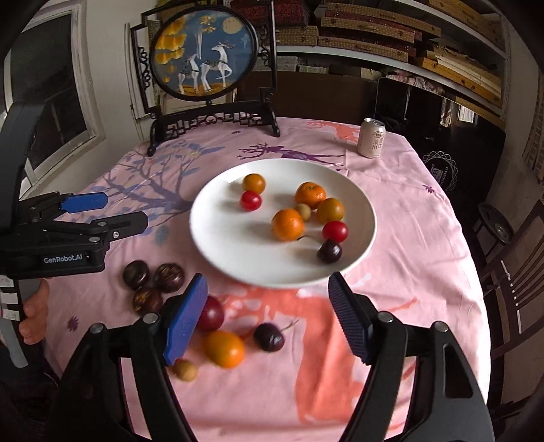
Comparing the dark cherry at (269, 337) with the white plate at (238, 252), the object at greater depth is the white plate.
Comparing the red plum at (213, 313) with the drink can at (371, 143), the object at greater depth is the drink can.
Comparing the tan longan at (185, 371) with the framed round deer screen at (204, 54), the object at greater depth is the framed round deer screen.
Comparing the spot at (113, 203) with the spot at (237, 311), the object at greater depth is the spot at (113, 203).
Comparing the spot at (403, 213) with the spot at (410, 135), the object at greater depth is the spot at (410, 135).
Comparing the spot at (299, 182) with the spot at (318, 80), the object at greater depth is the spot at (318, 80).
